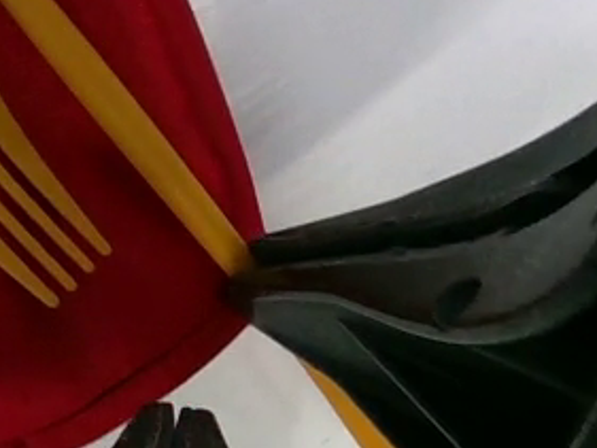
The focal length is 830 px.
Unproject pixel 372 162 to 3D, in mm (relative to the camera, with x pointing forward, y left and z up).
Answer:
(233, -20, 16)

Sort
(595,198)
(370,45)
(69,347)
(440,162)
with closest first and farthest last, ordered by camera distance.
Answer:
(595,198) → (69,347) → (370,45) → (440,162)

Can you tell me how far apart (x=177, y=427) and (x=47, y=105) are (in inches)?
2.62

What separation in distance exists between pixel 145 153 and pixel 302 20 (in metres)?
0.06

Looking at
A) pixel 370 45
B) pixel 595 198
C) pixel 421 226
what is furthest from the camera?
pixel 370 45

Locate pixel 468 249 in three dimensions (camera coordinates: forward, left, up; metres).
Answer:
(0.129, -0.025, -0.004)

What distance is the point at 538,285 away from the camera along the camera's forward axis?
101 mm

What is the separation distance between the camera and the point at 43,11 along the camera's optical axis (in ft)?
0.48

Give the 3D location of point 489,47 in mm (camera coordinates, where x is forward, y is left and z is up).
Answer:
(248, -53, 49)

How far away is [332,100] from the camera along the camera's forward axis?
0.709ft

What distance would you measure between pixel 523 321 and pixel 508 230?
2.6 cm

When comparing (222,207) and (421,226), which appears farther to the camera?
(222,207)

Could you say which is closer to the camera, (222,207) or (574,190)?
(574,190)

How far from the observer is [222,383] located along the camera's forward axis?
0.732ft

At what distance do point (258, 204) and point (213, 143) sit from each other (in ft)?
0.07

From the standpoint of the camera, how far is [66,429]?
0.18 m

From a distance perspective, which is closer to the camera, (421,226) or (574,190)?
(574,190)

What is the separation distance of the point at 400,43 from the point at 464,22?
0.077 ft

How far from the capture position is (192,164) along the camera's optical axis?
174mm

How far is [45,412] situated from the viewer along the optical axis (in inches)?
6.75

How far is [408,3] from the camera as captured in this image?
0.727ft

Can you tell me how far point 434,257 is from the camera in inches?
5.31

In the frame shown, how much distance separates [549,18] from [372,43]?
0.07m
